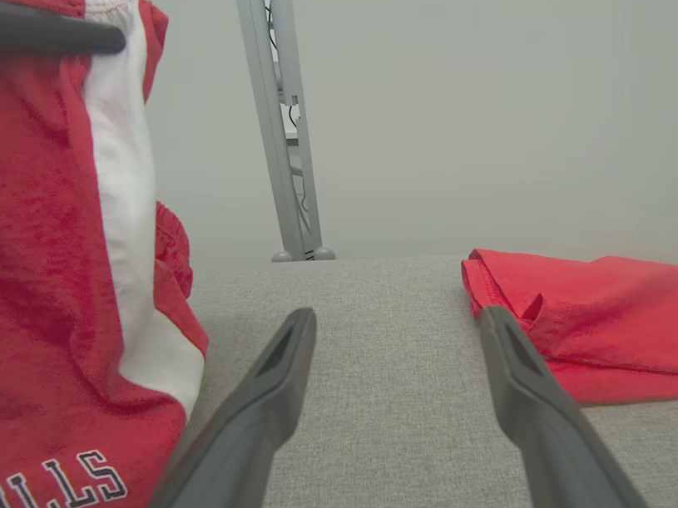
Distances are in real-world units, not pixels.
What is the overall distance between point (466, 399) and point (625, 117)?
629 mm

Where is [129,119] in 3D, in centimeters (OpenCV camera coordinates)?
(-8.3, -5.3, 17.8)

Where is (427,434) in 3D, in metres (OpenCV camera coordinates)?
(0.047, 0.097, 0.210)

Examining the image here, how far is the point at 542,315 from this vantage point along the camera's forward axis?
0.696 feet

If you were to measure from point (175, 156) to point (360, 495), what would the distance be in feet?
2.168

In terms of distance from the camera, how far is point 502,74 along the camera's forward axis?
62.2 cm

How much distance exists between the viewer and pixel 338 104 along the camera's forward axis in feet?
2.206

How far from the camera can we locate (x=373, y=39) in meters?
0.628

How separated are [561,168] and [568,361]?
21.43 inches

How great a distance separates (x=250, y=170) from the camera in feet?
2.371

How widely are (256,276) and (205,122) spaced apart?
15.16 inches

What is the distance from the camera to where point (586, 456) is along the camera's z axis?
0.189 feet

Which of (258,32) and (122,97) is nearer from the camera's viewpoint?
(122,97)

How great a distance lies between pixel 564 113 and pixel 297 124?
431 millimetres

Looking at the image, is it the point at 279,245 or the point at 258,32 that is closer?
the point at 258,32

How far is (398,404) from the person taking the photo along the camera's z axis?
23.1 cm

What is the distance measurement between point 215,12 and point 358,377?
595 millimetres

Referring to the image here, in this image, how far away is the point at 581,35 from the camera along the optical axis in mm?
585

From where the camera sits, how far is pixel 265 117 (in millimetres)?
688

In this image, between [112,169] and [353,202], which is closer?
[112,169]

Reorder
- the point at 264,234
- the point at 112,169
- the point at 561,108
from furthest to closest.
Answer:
the point at 264,234 → the point at 561,108 → the point at 112,169

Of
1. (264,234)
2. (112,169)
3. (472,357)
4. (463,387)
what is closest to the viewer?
(112,169)

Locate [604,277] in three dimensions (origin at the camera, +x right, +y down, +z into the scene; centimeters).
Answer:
(18.9, 1.6, 27.1)
